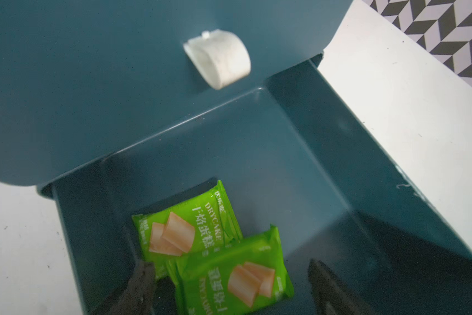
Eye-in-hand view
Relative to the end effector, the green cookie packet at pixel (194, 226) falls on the left.
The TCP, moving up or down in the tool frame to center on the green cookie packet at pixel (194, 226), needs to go 0.028 m down.
